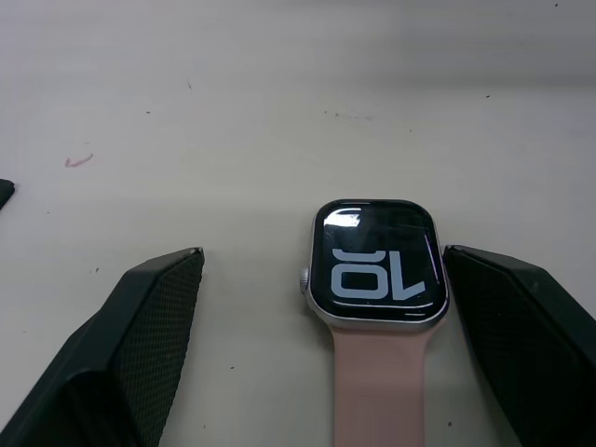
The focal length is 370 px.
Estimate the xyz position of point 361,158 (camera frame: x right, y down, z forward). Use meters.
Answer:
(0.024, -0.022, 0.128)

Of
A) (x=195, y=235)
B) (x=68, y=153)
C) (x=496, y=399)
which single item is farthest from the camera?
(x=68, y=153)

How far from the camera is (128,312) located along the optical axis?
0.064 m

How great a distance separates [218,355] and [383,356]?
42mm

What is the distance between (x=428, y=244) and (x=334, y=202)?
0.029m

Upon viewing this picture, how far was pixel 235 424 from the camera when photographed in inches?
3.36

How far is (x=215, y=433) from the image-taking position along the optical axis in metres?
0.085

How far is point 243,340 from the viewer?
97 millimetres

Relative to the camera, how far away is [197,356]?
9.5 centimetres

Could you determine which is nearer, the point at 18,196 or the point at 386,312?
the point at 386,312

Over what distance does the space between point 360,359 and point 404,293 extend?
0.064 feet

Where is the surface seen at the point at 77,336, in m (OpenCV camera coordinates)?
(-0.037, 0.020, 0.062)

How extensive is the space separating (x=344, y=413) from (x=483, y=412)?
33 mm

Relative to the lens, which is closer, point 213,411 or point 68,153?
point 213,411

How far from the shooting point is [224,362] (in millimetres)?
94

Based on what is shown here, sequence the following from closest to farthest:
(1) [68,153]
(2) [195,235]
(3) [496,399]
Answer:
(3) [496,399] → (2) [195,235] → (1) [68,153]

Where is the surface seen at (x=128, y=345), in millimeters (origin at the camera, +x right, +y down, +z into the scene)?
(-28, 21, 60)

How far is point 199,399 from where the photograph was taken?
0.089 m

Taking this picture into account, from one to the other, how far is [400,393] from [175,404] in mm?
54

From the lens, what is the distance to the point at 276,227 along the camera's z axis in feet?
0.379

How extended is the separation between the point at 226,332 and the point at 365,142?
8.1cm

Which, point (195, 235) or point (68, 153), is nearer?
point (195, 235)

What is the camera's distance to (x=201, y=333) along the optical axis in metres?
0.099
